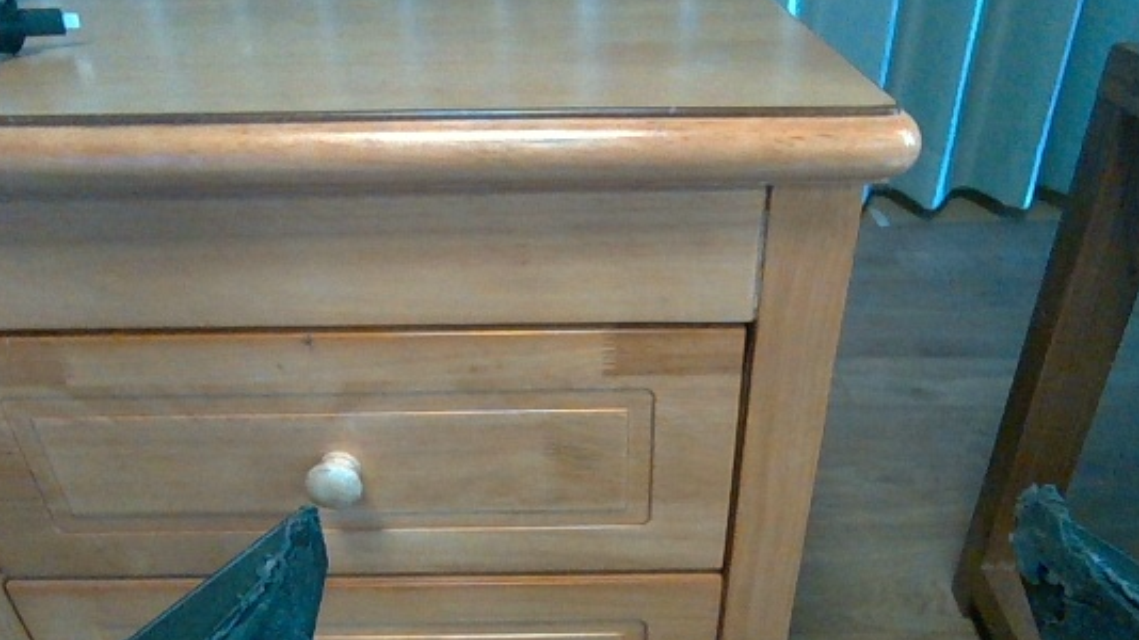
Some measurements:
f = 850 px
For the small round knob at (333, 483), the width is 2.5 centimeters.
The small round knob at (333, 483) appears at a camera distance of 37.9 centimeters.
